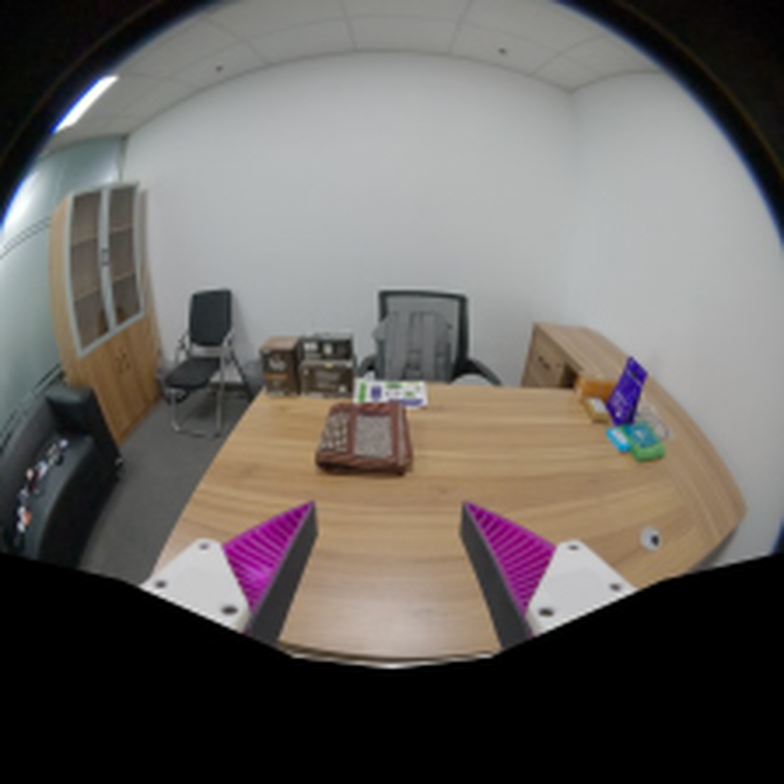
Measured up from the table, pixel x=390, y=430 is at 1.6in.
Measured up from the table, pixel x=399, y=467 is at 0.9in.
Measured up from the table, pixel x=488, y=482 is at 0.0in.
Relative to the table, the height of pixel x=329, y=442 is 1.8in.
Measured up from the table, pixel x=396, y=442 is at 1.4in.
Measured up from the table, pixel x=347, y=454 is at 1.4in.
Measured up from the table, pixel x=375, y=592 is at 0.0in.
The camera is 17.6in above the table.
